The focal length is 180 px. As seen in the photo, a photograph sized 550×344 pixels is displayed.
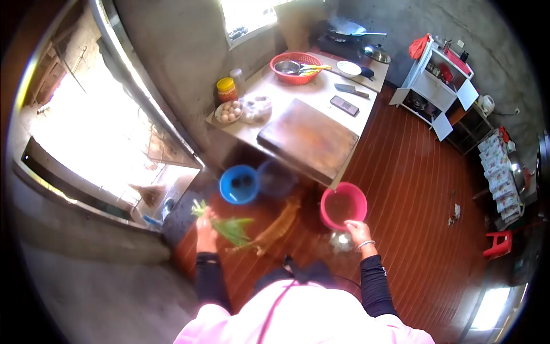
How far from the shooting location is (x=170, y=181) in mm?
1746

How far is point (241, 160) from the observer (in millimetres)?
1438

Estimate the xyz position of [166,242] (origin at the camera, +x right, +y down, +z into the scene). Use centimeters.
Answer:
(-102.8, 58.7, 121.5)

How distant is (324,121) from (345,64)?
2.028 ft

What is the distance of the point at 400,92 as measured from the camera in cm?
156.1

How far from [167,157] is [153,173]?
27.8cm

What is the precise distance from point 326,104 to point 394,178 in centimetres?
111.6

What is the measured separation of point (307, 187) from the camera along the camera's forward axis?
128.5 cm

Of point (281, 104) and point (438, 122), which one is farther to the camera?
point (438, 122)

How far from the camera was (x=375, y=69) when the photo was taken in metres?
1.03

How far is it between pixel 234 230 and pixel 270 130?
1.604 ft

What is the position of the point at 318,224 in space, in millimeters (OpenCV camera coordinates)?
(271, 378, 1303)

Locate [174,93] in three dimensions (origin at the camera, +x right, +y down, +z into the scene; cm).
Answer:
(-54.0, -41.0, 68.7)

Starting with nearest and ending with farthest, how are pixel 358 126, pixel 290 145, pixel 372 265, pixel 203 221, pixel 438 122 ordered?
pixel 372 265 → pixel 203 221 → pixel 290 145 → pixel 358 126 → pixel 438 122

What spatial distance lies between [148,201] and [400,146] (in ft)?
9.89

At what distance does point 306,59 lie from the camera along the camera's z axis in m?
1.04

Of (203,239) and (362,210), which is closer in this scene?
(203,239)

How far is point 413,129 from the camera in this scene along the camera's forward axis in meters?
1.73

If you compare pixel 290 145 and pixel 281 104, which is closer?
pixel 290 145

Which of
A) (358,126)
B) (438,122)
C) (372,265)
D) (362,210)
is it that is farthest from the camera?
(438,122)

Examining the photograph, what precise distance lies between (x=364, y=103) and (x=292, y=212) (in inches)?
32.73

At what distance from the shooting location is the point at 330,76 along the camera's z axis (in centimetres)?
101.7

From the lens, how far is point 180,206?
4.651 ft
